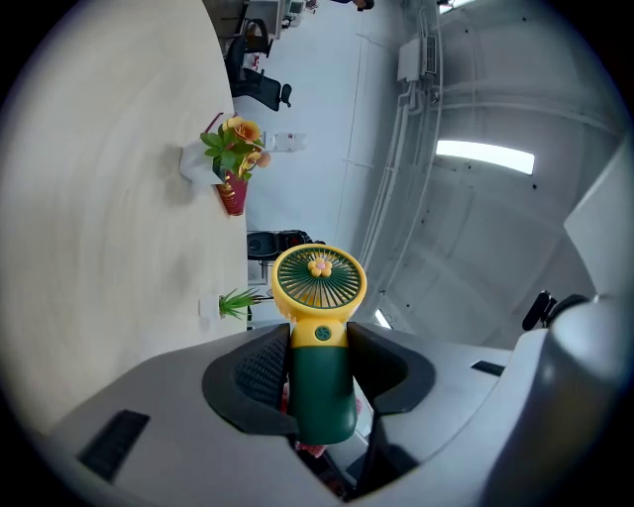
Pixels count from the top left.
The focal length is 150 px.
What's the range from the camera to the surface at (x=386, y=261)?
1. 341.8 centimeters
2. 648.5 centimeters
1. 341.8 centimeters

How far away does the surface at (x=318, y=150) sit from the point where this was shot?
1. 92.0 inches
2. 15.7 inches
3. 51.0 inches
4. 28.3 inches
1. 92.0 inches

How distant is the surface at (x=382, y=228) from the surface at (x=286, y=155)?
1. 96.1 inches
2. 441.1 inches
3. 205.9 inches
1. 96.1 inches

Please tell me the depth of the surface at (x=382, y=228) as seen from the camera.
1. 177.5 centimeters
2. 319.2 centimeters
2. 319.2 centimeters

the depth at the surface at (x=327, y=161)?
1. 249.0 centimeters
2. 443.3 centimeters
1. 249.0 centimeters

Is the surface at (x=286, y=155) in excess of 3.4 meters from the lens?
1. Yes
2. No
2. No

